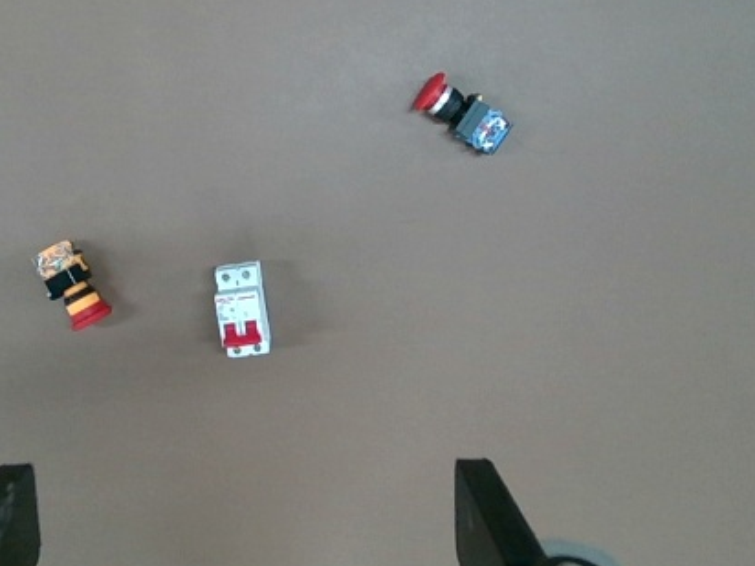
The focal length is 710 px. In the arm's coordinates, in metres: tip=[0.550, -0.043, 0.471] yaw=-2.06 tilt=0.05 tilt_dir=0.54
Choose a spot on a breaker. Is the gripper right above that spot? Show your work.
Breaker: pixel (240, 312)
Spot straight below the gripper: (301, 234)
Offset right in the image ≈ -0.048 m
Offset up in the image ≈ -0.056 m
Image right, in the arm's axes = (cos(yaw), sin(yaw)) = (cos(-2.06), sin(-2.06)) = (-0.470, -0.883)
Image up, in the arm's axes = (-sin(yaw), cos(yaw)) = (0.883, -0.470)
Move = offset right · image right + offset up · image up = -0.048 · (-0.470, -0.883) + (-0.056) · (0.883, -0.470) = (-0.027, 0.069) m
Goal = tip + move = (0.550, -0.043) + (-0.027, 0.069) = (0.523, 0.026) m
Distance to move = √((-0.027)² + 0.069²) = 0.074 m
Lined up (within 0.02 m)? 0.074 ≥ 0.02, so no
